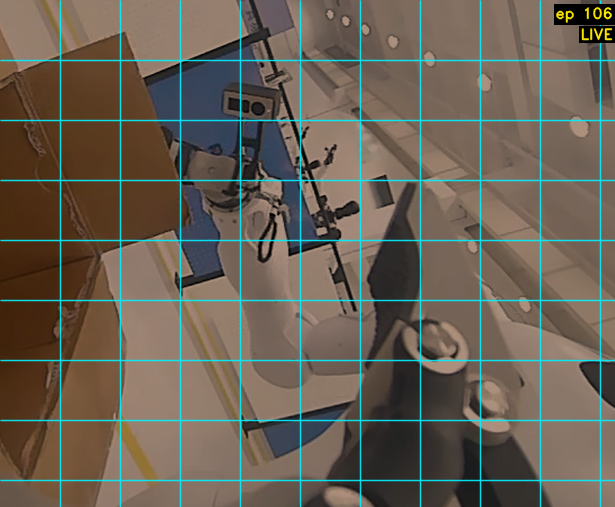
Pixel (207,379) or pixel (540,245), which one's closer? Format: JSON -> {"estimate": "pixel (207,379)"}
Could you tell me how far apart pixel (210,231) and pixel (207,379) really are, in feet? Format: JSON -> {"estimate_ft": 3.6}
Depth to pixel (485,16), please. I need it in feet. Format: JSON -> {"estimate_ft": 21.6}
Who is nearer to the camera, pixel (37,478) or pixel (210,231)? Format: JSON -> {"estimate": "pixel (37,478)"}
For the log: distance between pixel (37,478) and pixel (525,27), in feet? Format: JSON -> {"estimate_ft": 22.6}
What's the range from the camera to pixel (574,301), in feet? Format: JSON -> {"estimate_ft": 20.9}
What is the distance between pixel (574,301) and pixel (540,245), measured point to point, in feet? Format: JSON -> {"estimate_ft": 2.6}
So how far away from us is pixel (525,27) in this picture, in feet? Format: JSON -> {"estimate_ft": 20.5}
